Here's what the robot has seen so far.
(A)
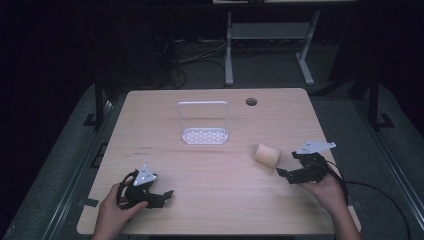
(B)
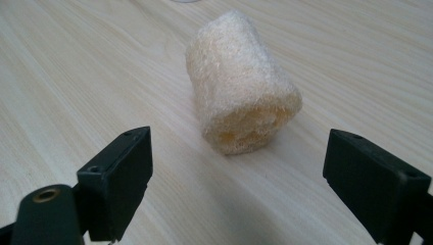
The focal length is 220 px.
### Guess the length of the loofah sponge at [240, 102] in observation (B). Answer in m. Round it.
0.09 metres.

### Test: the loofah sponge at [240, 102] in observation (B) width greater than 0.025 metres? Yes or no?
Yes.

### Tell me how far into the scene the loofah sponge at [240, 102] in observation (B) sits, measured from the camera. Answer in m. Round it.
0.12 metres.

